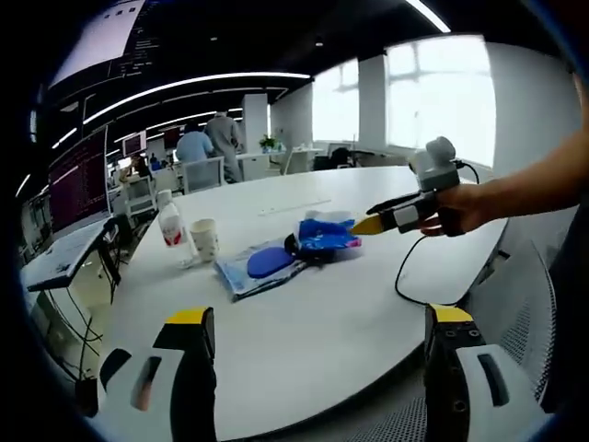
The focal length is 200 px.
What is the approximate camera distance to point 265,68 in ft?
10.508

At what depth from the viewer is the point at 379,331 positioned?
24.0cm

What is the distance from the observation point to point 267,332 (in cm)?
24.4

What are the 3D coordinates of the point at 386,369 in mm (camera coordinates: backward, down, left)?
(-183, 175, -91)

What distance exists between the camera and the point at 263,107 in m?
4.877

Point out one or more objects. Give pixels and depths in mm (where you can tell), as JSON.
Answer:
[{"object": "paper cup", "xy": [204, 238], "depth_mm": 367}, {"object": "blue patterned packet", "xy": [323, 235], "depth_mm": 416}, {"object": "black cable", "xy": [397, 279]}, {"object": "pale blue pouch", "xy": [241, 275], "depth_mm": 348}, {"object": "thin white strip", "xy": [294, 208], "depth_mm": 683}, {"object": "red label", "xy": [173, 238], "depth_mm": 331}]

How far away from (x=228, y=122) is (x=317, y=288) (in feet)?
9.068

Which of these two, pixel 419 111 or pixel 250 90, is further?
pixel 250 90

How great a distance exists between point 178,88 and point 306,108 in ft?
11.283

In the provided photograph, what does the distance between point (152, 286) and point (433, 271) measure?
60.4cm

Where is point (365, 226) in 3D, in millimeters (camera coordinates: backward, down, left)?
(-265, -3, -72)

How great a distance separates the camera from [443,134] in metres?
1.943

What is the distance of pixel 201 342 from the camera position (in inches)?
2.66

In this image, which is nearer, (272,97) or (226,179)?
(226,179)

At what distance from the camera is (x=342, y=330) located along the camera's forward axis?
0.248m

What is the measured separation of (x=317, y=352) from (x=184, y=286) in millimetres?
285

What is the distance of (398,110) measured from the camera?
239.1cm

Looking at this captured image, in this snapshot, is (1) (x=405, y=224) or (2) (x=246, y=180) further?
(2) (x=246, y=180)
